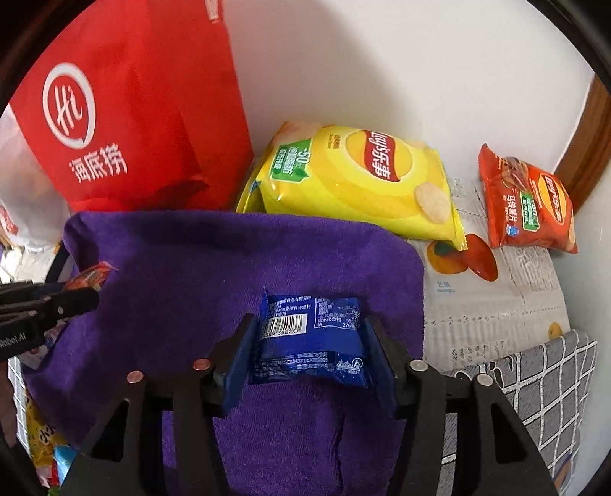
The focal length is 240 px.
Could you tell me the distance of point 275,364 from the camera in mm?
95

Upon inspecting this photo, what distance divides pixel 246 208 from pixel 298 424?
149mm

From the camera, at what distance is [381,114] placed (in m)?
0.206

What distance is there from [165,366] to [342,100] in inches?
10.99

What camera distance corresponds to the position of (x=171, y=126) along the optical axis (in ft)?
0.341

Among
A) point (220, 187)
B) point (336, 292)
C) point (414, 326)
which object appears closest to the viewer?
point (414, 326)

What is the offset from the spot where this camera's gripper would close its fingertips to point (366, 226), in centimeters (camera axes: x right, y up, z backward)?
(3.5, 5.7, -1.7)

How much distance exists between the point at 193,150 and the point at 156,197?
0.059m

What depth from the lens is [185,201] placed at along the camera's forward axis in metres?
0.159

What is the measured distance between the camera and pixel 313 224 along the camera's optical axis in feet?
0.494

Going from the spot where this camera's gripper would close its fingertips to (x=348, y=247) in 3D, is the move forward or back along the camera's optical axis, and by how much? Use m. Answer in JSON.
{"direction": "forward", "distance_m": 0.019}

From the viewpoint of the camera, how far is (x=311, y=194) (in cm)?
16.0

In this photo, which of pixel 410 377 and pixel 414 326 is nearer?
pixel 410 377

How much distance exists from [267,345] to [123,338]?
13.4 cm

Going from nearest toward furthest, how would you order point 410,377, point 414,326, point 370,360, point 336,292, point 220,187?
point 410,377 → point 370,360 → point 414,326 → point 336,292 → point 220,187

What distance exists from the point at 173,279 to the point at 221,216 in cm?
6.4

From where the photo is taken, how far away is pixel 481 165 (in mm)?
203

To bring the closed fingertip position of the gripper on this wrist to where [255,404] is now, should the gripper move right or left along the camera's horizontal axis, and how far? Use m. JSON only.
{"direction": "left", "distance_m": 0.034}

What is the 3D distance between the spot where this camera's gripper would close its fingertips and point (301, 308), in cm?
2.3

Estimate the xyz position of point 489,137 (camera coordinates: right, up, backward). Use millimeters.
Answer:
(221, 151, -197)

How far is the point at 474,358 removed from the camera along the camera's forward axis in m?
0.126

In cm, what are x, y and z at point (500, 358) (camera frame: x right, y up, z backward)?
(14.2, -7.4, -12.1)

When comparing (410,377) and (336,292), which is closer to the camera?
(410,377)

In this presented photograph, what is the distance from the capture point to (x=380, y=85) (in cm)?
18.0

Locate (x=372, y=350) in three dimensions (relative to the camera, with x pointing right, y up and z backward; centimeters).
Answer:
(2.6, -3.8, -9.1)

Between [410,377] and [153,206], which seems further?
[153,206]

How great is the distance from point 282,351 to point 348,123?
0.746ft
